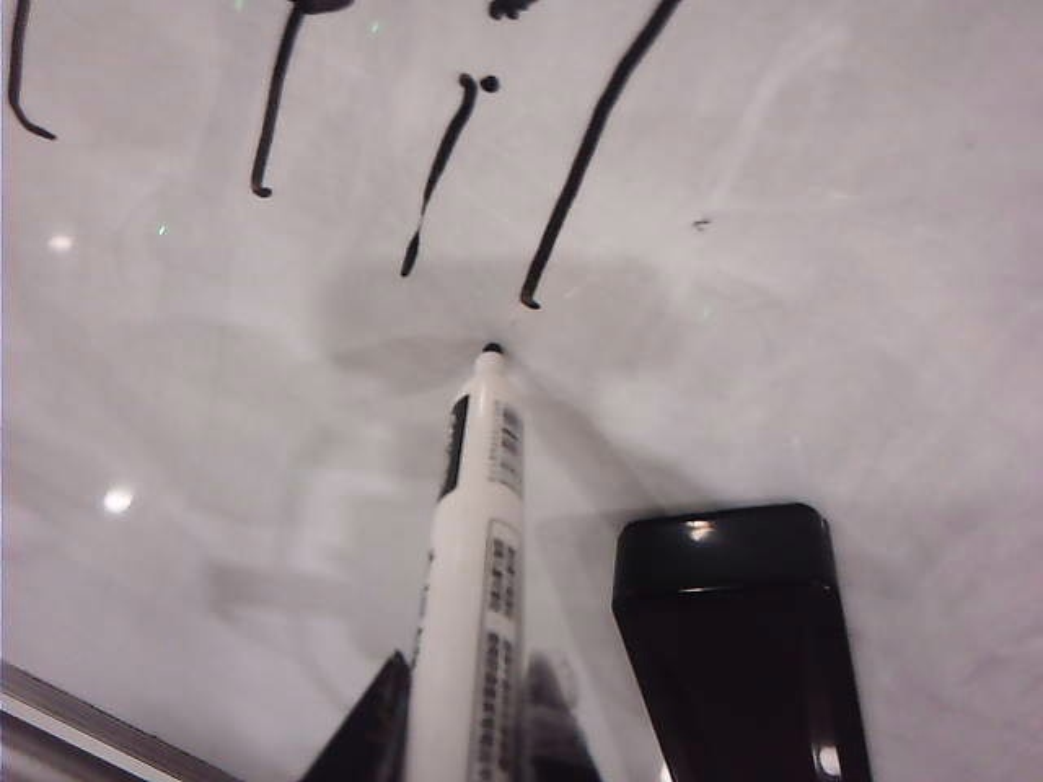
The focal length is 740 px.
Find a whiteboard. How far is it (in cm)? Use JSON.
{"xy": [848, 245], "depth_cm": 14.2}
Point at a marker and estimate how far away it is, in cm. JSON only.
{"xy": [475, 571], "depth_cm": 10.4}
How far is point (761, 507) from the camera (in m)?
0.17
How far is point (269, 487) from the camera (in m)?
0.21
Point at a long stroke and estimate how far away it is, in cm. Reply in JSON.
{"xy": [587, 155], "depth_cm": 14.5}
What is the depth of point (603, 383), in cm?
16.9
